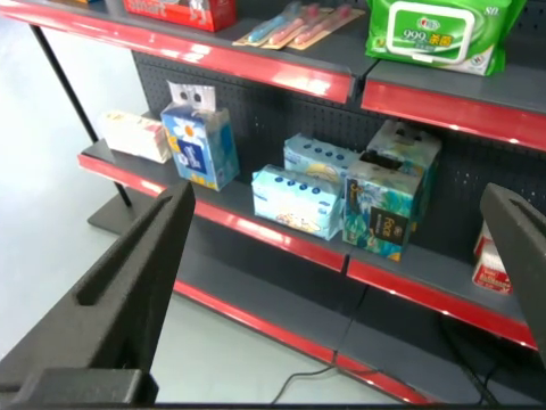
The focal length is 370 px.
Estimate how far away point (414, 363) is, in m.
1.00
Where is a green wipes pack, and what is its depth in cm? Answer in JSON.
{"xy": [435, 33], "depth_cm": 51.4}
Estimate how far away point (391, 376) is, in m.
0.98
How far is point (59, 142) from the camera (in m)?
1.85
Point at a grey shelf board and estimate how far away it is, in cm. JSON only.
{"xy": [443, 273], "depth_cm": 77.4}
